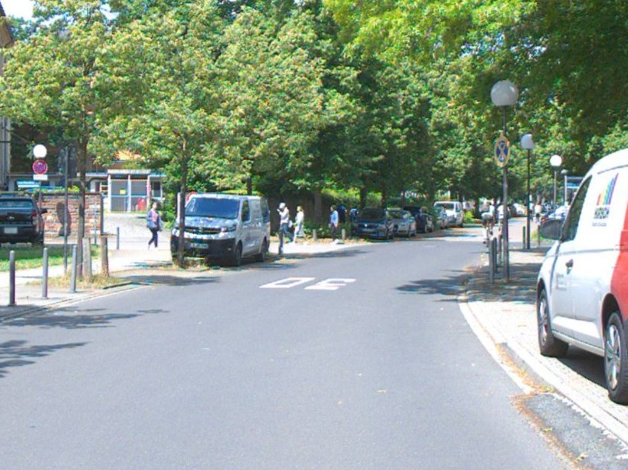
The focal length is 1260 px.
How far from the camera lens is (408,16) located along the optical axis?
62.3 feet

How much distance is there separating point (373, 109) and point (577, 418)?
49.6 meters

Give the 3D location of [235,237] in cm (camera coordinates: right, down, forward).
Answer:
(-216, 5, 3427)

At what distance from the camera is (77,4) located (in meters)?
23.6

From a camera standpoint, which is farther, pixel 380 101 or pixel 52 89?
pixel 380 101

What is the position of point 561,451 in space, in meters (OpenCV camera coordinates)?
(1.49, 1.25, 7.80)

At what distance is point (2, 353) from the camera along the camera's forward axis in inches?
499

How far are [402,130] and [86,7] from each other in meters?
42.4

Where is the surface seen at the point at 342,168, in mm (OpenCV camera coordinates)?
(1216, -2885, 56577)

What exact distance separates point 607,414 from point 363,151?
56.2 meters

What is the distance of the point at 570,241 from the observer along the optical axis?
1134cm

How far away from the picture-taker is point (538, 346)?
13035mm

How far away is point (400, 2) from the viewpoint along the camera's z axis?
839 inches

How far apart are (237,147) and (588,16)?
658 inches

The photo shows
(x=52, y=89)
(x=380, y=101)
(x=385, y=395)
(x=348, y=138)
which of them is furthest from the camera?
(x=348, y=138)

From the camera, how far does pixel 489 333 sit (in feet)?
51.0

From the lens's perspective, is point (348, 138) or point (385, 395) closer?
point (385, 395)

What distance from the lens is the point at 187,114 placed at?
3169cm

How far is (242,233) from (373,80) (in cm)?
2451

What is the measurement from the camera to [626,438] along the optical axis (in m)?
7.80

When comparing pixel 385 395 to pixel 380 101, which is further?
pixel 380 101

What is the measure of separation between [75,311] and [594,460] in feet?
40.2

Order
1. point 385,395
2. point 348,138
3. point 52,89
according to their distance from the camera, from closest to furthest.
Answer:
1. point 385,395
2. point 52,89
3. point 348,138
